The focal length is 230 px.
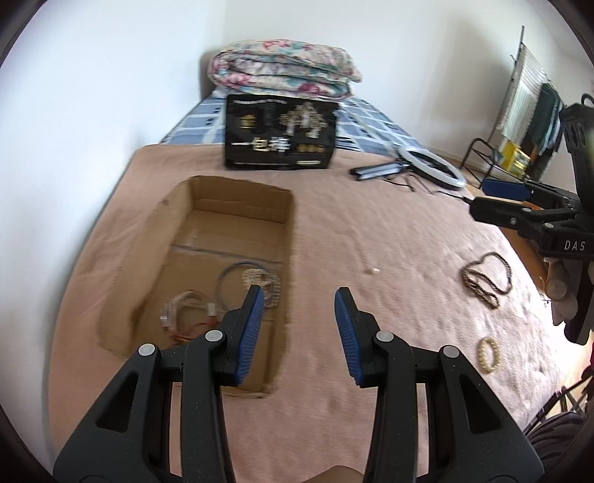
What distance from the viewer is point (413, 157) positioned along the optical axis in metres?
0.579

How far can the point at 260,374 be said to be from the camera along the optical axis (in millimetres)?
194

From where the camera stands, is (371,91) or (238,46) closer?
(238,46)

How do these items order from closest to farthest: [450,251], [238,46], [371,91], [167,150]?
1. [450,251]
2. [167,150]
3. [238,46]
4. [371,91]

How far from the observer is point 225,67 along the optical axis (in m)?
0.793

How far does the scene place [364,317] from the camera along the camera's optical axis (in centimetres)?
8.7

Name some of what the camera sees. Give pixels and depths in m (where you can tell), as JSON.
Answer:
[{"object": "grey-blue bangle", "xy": [237, 275]}, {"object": "black printed bag", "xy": [281, 134], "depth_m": 0.418}, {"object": "open cardboard box", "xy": [237, 194], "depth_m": 0.318}, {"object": "dark brown bead necklace", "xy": [486, 278]}, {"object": "folded floral quilt", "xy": [286, 66], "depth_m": 0.855}, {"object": "cream pearl bracelet", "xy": [489, 355]}]

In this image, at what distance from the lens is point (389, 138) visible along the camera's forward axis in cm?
79.5

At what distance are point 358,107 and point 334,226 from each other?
3.630 feet

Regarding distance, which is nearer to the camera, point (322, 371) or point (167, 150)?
point (322, 371)

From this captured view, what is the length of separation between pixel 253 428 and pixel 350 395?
104mm

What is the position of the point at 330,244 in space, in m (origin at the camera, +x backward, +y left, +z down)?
(-0.334, -0.048, 0.016)

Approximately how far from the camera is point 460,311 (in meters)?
0.271

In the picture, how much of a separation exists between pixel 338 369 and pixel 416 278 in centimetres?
18.4

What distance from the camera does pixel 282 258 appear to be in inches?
11.50

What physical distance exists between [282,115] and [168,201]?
26.6 cm

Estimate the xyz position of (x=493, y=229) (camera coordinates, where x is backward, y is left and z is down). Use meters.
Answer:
(-0.454, -0.532, -0.012)

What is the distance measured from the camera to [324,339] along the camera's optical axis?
23.2 centimetres
